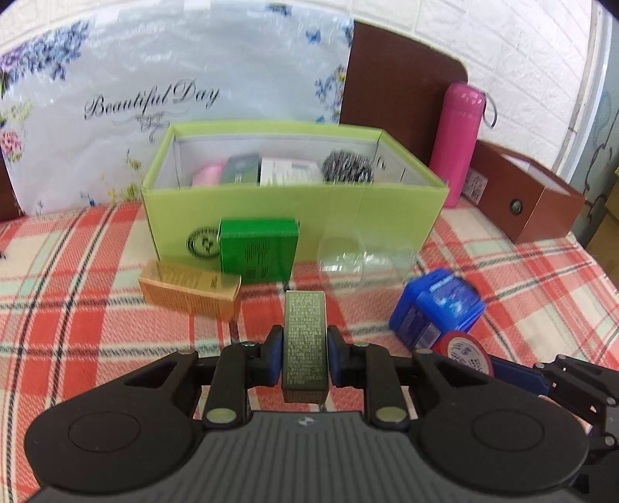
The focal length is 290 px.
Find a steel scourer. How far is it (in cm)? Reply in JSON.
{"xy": [348, 166], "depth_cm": 25.5}
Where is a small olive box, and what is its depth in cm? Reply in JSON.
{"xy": [305, 341], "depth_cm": 13.2}
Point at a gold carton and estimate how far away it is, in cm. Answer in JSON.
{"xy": [190, 290], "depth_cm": 20.0}
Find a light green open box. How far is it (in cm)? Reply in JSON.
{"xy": [296, 213], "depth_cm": 22.9}
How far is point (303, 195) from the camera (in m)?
0.219
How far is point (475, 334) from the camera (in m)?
0.244
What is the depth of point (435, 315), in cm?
19.3
